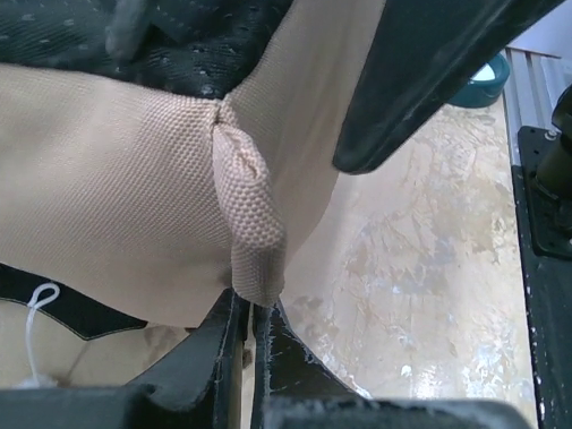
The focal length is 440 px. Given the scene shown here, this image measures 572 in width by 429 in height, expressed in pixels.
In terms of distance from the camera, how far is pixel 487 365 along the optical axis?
379 millimetres

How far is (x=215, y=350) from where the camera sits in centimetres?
9.2

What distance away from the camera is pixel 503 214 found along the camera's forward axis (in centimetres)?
48.9

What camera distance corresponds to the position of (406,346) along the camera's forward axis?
383mm

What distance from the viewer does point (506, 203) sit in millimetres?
501

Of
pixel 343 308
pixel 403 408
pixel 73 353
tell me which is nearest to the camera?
pixel 403 408

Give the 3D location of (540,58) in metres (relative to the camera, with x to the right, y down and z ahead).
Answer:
(0.392, -0.240, 0.691)

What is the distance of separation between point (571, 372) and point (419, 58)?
39.5 cm

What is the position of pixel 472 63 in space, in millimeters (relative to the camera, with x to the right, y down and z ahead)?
(37, -30, 90)

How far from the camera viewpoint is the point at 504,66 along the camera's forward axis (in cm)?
61.5

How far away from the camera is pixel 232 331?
0.346 ft

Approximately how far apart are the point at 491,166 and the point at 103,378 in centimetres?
47.6

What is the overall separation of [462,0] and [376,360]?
0.333m

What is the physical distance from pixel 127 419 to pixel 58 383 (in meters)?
0.365

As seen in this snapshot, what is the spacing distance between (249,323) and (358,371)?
0.277 meters

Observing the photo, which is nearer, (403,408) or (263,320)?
(403,408)

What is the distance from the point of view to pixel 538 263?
0.449 metres

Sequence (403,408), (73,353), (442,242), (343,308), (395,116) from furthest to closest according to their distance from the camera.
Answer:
(442,242) → (343,308) → (73,353) → (395,116) → (403,408)

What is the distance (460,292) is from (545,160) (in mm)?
192

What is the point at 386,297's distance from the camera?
0.412 m

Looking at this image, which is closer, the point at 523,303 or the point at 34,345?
the point at 34,345

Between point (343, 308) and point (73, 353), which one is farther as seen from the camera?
point (343, 308)

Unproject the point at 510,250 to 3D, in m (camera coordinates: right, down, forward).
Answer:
(0.232, 0.038, 0.459)
